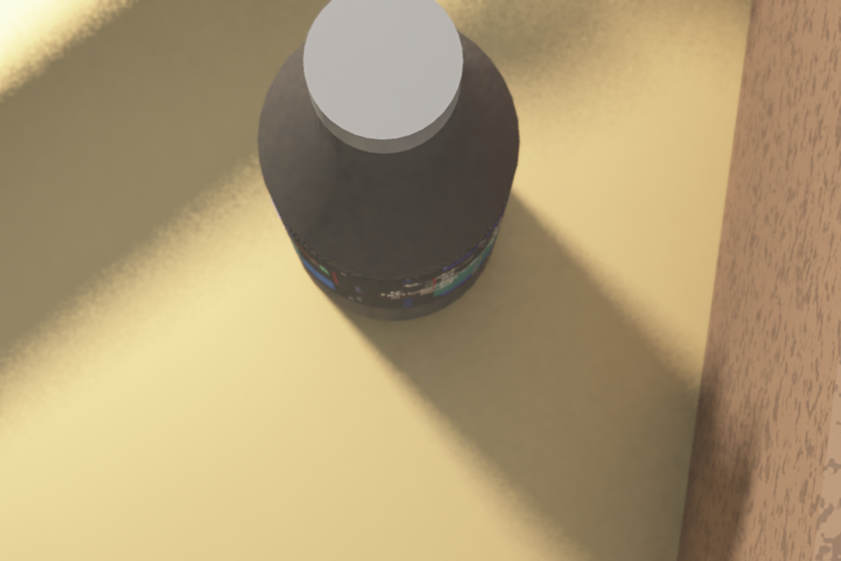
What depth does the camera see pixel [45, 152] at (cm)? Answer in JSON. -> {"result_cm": 66.1}
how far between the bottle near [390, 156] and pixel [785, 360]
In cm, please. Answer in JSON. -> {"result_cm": 10.8}
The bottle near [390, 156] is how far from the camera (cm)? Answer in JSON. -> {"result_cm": 45.2}
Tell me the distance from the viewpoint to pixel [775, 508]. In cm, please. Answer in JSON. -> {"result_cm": 48.5}
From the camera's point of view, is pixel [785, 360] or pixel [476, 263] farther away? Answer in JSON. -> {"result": "pixel [476, 263]"}
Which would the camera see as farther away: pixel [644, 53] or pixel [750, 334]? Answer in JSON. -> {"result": "pixel [644, 53]"}
